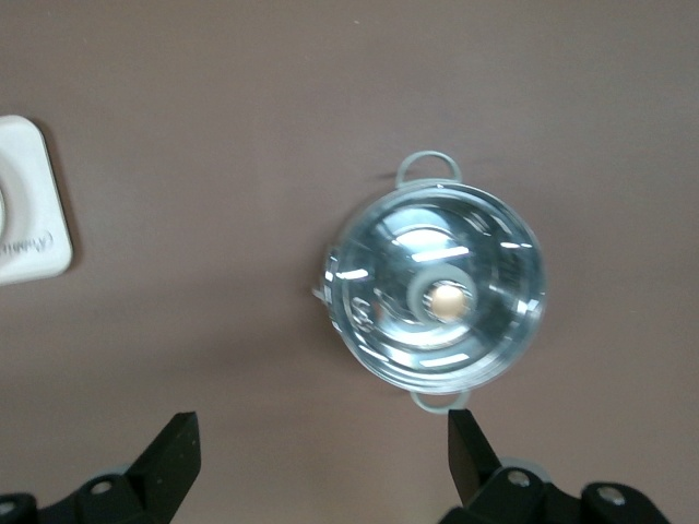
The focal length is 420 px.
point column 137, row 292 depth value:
60.4 centimeters
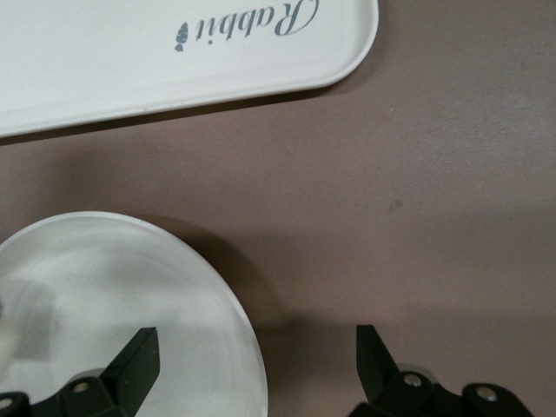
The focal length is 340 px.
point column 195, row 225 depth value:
20.2 centimeters
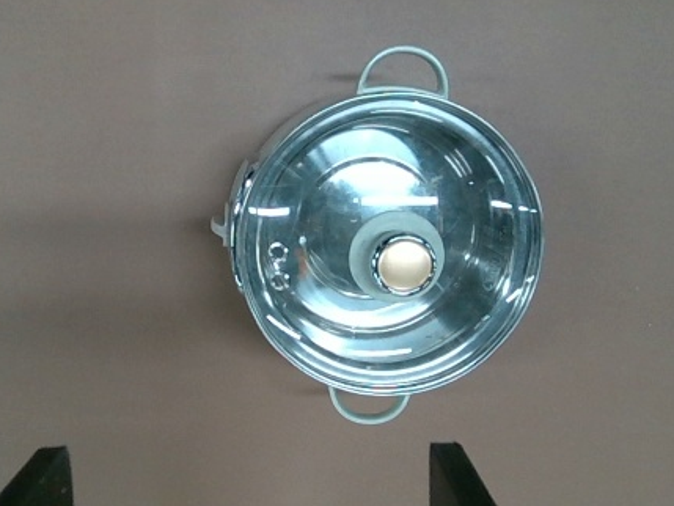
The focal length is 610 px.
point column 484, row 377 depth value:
64.0 centimeters
